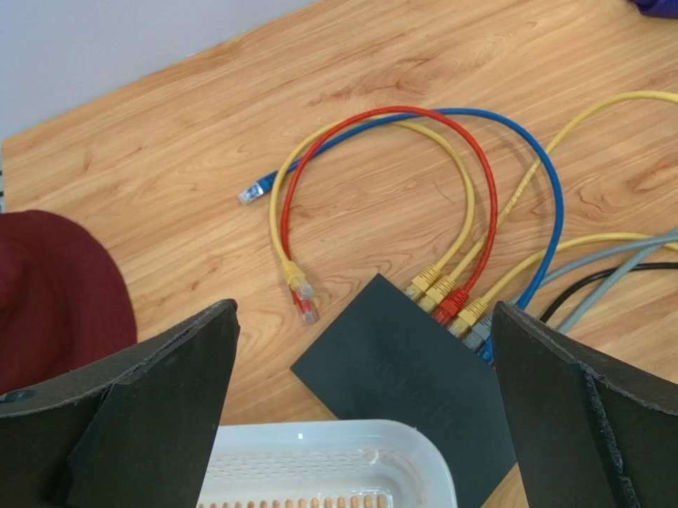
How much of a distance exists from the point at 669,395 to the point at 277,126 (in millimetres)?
432

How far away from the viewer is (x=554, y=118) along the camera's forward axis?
39.8cm

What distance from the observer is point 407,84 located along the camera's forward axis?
1.463 feet

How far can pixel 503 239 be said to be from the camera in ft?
1.21

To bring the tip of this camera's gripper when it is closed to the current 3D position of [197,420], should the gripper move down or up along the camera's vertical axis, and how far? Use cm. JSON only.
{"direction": "down", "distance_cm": 2.1}

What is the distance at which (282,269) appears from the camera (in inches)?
15.79

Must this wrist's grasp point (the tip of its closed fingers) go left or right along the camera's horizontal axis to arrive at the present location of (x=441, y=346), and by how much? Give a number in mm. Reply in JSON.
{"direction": "right", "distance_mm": 66}

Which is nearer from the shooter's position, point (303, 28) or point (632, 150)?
point (632, 150)

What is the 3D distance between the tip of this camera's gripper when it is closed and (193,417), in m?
0.06

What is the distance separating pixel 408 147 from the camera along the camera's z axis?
1.379 feet

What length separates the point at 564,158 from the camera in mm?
382

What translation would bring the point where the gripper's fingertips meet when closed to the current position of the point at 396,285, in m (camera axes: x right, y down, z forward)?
(0.040, 0.005, 0.226)

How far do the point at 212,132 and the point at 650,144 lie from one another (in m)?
0.41

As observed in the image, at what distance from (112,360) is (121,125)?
480 millimetres

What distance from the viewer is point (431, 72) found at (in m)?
0.45

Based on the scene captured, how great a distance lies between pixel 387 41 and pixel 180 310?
334 millimetres

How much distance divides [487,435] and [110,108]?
505 millimetres

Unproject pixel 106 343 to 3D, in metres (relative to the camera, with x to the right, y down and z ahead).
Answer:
(-0.201, 0.078, 0.407)

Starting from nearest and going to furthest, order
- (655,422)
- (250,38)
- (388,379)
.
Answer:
1. (655,422)
2. (388,379)
3. (250,38)

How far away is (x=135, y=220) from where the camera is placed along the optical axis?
458 millimetres

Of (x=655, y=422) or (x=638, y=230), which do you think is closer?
(x=655, y=422)

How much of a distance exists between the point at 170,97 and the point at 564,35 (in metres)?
0.41

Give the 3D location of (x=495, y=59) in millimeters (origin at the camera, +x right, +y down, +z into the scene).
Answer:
(151, -188, 434)

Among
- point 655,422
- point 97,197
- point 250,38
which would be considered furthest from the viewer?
point 250,38

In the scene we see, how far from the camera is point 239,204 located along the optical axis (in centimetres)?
43.8

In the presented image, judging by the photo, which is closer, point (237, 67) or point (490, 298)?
point (490, 298)

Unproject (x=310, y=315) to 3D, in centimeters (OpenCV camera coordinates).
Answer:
(-2.3, 5.0, 37.8)
